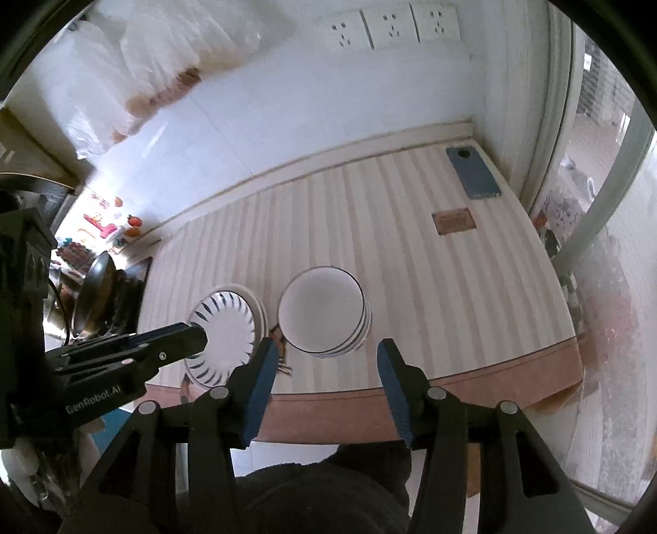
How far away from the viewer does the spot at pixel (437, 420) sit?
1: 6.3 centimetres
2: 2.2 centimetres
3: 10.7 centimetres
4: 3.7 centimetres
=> 1: 6.3 centimetres
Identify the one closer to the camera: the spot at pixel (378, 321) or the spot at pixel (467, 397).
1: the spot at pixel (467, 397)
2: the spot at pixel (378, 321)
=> 1: the spot at pixel (467, 397)
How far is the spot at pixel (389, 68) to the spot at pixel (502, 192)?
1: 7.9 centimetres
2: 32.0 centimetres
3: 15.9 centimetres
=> 2: 32.0 centimetres
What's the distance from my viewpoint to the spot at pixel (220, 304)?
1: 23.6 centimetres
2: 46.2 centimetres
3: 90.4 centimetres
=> 2: 46.2 centimetres
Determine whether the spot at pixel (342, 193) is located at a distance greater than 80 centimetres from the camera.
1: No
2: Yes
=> 1: No
